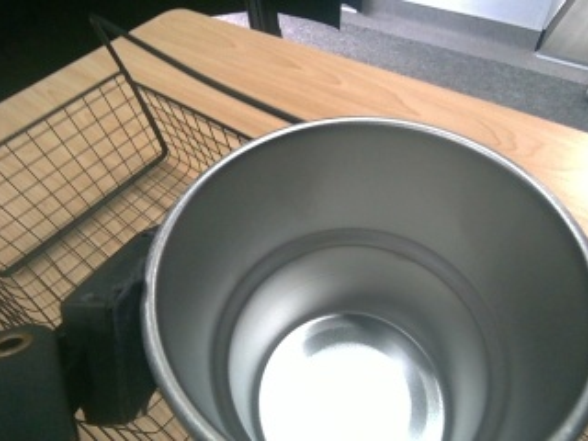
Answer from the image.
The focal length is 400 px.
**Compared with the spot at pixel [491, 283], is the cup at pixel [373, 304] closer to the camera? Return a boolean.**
False

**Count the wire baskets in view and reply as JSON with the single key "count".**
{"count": 1}

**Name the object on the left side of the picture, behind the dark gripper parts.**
A black wire basket

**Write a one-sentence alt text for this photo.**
An empty metal container seen from above, in front of a black wire basket on a wooden table.

